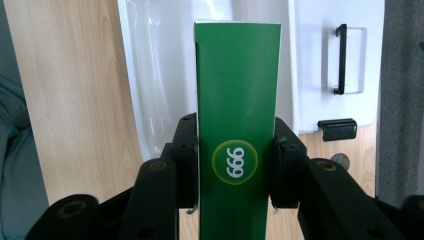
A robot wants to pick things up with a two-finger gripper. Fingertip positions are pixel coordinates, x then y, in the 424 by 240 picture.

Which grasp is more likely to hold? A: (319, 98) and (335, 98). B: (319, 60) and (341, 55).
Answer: B

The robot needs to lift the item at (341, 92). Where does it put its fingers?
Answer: [[322, 61], [338, 62]]

